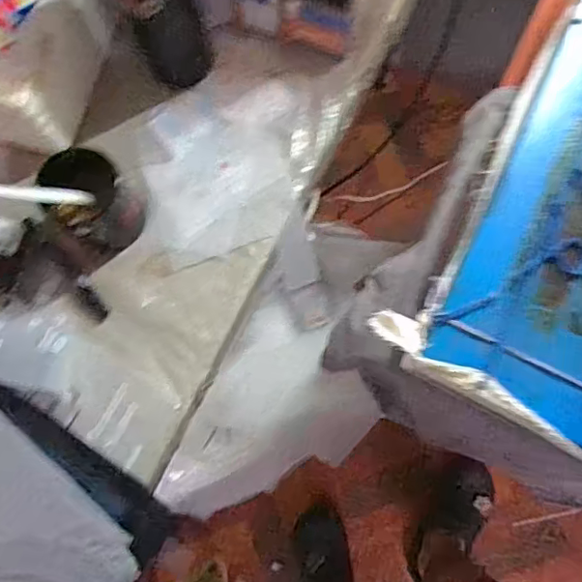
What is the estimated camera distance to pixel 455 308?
377 millimetres

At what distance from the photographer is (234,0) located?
642mm

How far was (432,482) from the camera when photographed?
51.75 inches

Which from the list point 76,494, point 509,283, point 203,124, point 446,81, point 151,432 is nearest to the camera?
point 509,283

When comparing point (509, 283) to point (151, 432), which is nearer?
point (509, 283)

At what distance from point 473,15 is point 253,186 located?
67.5 centimetres

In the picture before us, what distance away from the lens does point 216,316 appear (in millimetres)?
614

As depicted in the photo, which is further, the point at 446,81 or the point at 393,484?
the point at 393,484

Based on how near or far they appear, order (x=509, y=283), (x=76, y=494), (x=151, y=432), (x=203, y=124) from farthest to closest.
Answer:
1. (x=203, y=124)
2. (x=151, y=432)
3. (x=76, y=494)
4. (x=509, y=283)

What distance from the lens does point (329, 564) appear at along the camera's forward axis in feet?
4.243

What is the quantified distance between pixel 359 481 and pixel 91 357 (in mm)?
894

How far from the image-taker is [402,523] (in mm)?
1304

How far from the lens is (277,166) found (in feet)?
2.145

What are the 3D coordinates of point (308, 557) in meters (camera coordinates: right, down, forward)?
(0.043, 0.591, 1.302)

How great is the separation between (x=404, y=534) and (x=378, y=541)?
6.1cm

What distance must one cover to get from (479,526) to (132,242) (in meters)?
1.032

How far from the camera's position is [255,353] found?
3.085ft

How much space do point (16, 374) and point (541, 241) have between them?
52.5 centimetres

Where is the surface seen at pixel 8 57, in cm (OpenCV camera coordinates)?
(-28.9, -24.1, 57.2)

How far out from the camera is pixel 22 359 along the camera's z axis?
60.6 centimetres

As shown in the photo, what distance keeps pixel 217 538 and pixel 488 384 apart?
1.058m

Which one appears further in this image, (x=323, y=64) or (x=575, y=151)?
(x=323, y=64)

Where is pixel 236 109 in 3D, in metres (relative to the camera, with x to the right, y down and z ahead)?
(-0.067, -0.225, 0.681)
